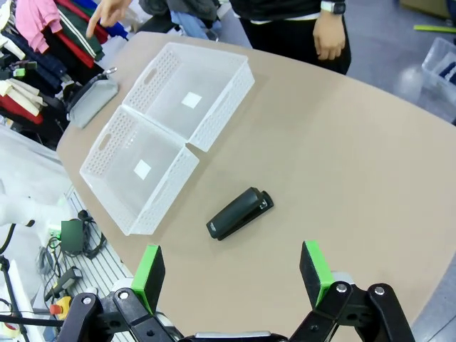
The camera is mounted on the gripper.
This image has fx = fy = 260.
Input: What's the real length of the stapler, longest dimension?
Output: Along its longest axis, the stapler measures 11.9 cm.
